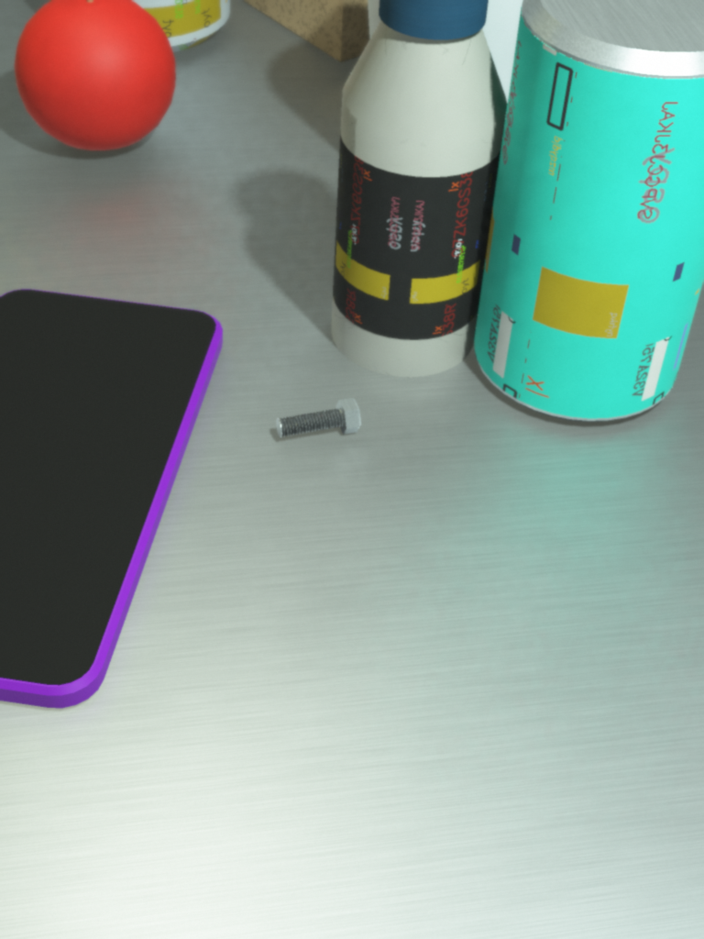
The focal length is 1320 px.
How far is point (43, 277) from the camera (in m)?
0.455
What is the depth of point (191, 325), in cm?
42.5
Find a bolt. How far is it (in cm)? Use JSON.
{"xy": [323, 420], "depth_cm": 39.8}
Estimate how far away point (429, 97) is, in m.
0.363
